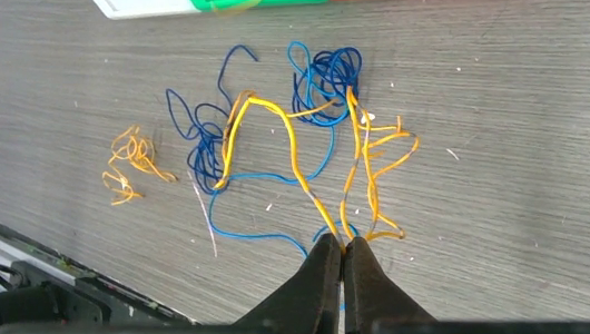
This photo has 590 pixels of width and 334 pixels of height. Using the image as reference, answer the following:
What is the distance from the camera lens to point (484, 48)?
271 millimetres

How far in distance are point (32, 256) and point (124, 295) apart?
177 mm

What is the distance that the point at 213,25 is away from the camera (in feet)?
1.368

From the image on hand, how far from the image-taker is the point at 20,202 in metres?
0.633

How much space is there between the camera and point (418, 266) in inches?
11.58

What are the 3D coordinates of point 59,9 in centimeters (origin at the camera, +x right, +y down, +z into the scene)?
(-26.0, -17.5, 57.6)

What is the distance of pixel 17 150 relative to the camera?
639 mm

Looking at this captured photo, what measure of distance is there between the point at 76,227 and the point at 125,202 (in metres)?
0.097

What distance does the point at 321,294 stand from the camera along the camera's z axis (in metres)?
0.093

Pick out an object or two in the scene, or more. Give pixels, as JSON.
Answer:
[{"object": "orange strand", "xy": [289, 130]}]

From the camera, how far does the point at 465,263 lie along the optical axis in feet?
0.901

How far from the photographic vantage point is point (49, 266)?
0.571 meters

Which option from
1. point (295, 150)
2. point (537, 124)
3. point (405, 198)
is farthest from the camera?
point (295, 150)

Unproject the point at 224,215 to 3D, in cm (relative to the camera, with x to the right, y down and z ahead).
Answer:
(-5.7, 4.0, 40.5)

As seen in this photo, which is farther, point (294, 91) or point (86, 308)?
point (86, 308)

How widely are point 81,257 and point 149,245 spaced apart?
0.406ft

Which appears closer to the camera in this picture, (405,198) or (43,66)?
(405,198)

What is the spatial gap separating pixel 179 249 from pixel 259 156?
12.6 centimetres
